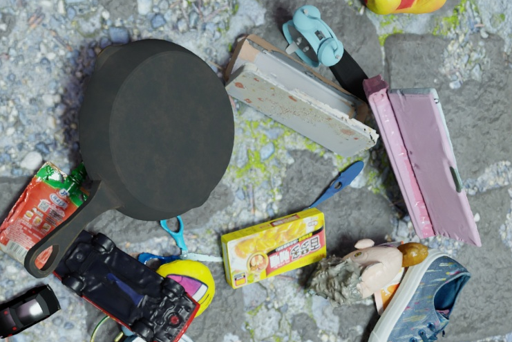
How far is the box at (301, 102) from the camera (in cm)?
87.4
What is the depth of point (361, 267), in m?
0.853
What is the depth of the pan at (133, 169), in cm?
77.2
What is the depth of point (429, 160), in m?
0.836
